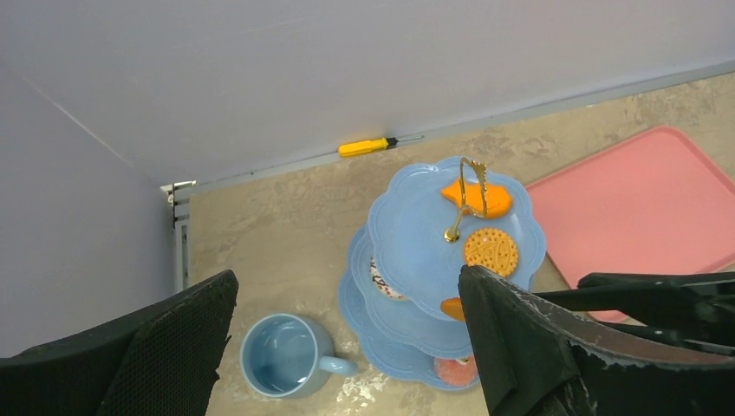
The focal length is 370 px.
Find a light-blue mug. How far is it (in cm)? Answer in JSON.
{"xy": [289, 363], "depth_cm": 47.9}
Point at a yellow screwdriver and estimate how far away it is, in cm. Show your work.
Position in the image: (366, 146)
Opposite edges: (338, 152), (422, 135)
Span in the image = √((422 − 338)² + (152 − 135)²) = 86 px
Physical span ≈ 14.7 cm
Depth = focal length × physical span / span in the image = 370 × 14.7 / 86 = 63.2 cm
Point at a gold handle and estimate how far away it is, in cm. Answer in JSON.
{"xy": [478, 166], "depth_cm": 35.0}
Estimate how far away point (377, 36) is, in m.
0.465
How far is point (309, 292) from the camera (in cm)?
53.3
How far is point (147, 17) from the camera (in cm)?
38.5
